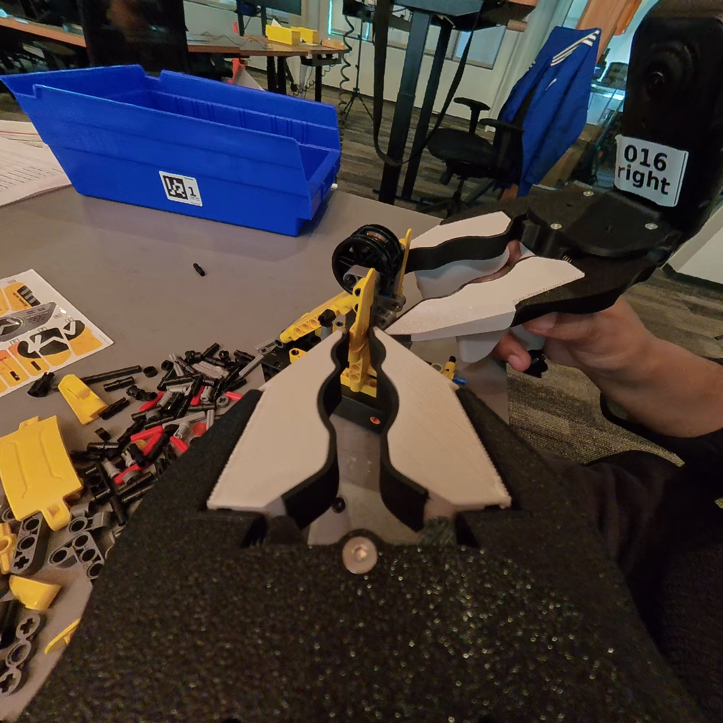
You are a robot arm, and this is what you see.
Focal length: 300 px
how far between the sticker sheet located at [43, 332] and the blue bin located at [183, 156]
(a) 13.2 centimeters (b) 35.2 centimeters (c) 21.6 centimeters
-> c
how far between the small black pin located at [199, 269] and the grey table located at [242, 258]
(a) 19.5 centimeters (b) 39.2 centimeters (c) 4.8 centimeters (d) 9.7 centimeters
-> c
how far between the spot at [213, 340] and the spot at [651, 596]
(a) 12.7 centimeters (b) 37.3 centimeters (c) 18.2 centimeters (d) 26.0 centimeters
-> b
